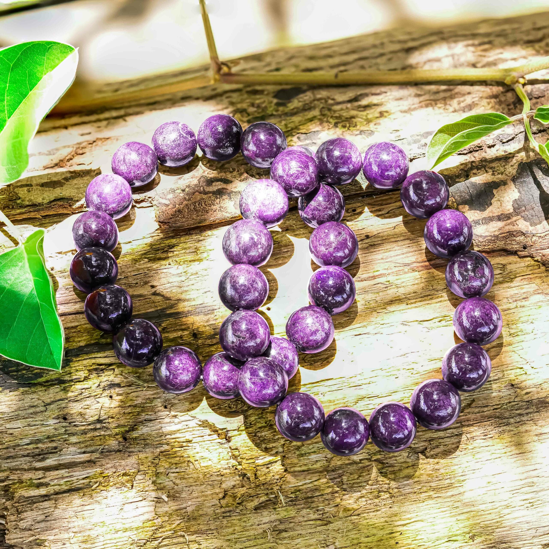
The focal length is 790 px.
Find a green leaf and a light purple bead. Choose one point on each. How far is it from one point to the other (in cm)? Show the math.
Green leaf: at (462, 134), depth: about 17.0 cm
Light purple bead: at (262, 382), depth: about 16.3 cm
Difference across the image: about 6.8 cm
Depth difference = 17.0 - 16.3 = 0.7 cm
Distance = sqrt(difference across the image^2 + depth difference^2) = sqrt(6.8^2 + 0.7^2) = 6.8 cm
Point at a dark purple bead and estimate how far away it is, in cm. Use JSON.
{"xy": [466, 367], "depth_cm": 17.0}
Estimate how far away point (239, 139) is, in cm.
18.5
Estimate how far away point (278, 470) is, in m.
0.173
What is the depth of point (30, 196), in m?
0.190
